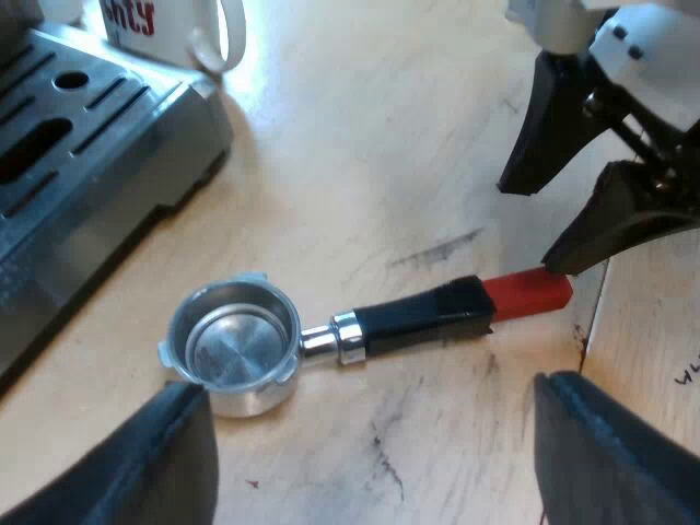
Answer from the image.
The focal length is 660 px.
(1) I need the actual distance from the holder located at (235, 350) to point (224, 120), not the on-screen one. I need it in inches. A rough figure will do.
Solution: The distance is about 6 in.
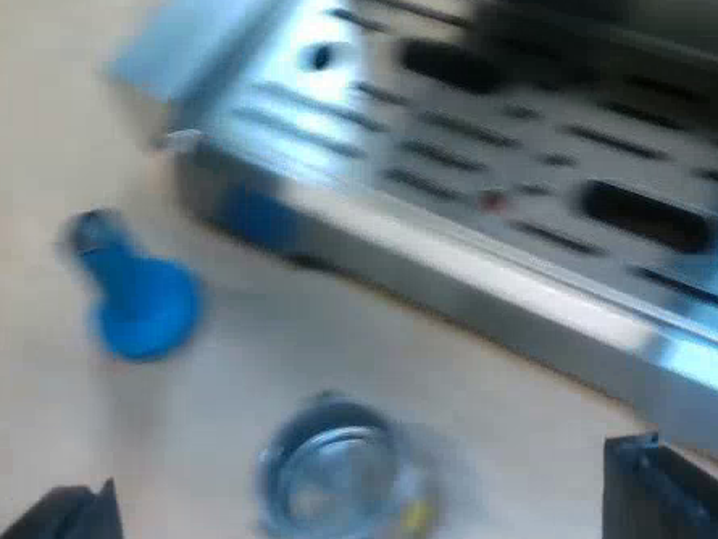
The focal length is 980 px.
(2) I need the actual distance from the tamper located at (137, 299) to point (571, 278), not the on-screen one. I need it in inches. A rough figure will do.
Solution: The distance is about 7 in.
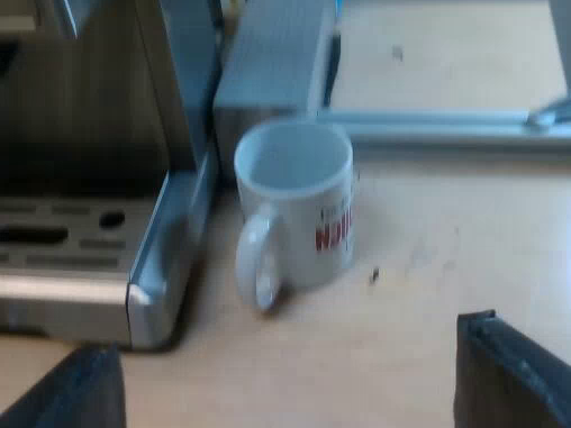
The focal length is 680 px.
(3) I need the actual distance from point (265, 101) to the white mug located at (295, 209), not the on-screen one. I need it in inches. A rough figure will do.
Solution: The distance is about 5 in.
